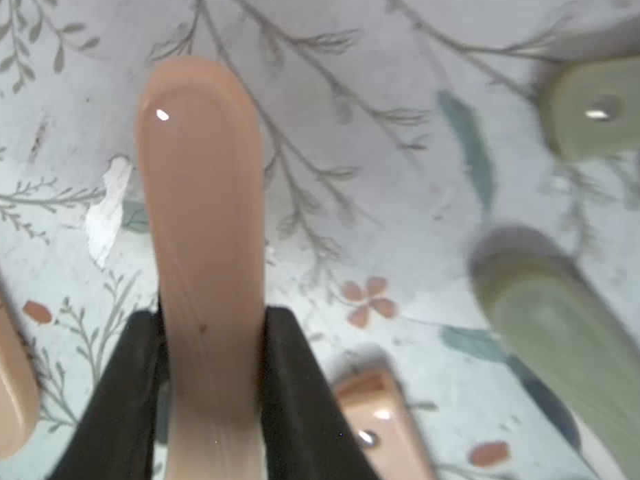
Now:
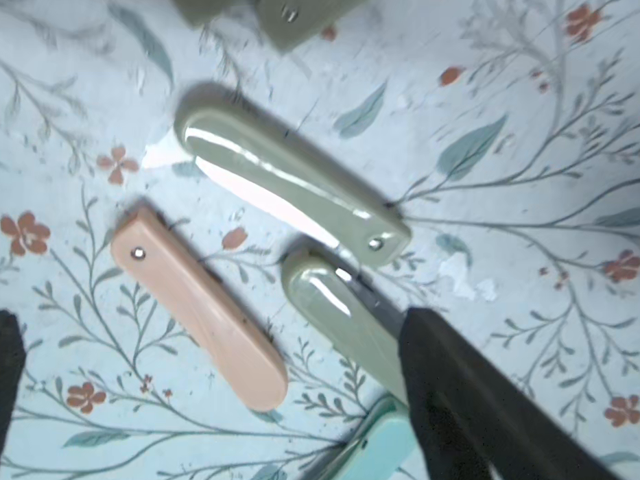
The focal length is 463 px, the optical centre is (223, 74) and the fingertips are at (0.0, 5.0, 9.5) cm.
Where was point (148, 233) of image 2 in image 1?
[392, 415]
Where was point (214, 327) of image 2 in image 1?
out of view
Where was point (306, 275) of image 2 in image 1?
out of view
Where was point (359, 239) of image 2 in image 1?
out of view
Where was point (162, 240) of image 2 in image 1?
[405, 430]
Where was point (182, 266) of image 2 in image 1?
[420, 472]
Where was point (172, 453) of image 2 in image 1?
out of view
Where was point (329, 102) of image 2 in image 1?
out of view
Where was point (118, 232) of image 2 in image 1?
[346, 395]
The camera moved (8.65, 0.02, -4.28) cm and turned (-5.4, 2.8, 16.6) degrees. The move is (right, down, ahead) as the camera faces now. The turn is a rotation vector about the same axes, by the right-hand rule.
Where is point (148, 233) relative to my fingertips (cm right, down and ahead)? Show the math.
In image 1: (392, 415)
Lens distortion: small
With the camera's turn undone = (392, 415) rotated by (5.4, -2.8, -16.6) degrees = (436, 293)
Parallax in x = 436 - 148 = 288 px
Pixels from centre = 436 - 223 = 213 px
Depth = (focal length · move right - pixels from centre · move ahead) / parallax = (463 · 8.65 - 213 · (-4.28)) / 288 = (4004.95 - (-911.64)) / 288 = 4916.59 / 288 = 17.1 cm
Right of the camera ≈ -2.7 cm
Down from the camera ≈ 5.5 cm
From the fingertips = (right, down, depth) - fingertips = (-2.7, 5.5, 17.1) - (0.0, 5.0, 9.5) = (-2.7, 0.5, 7.6) cm
Between the fingers? no
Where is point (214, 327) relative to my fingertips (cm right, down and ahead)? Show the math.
In image 1: out of view, so can't triangulate
Depth ≈ 18.1 cm
Right of the camera ≈ -0.3 cm
Down from the camera ≈ 9.3 cm
From the fingertips = (right, down, depth) - fingertips = (-0.3, 9.3, 18.1) - (0.0, 5.0, 9.5) = (-0.3, 4.3, 8.6) cm
Between the fingers? no
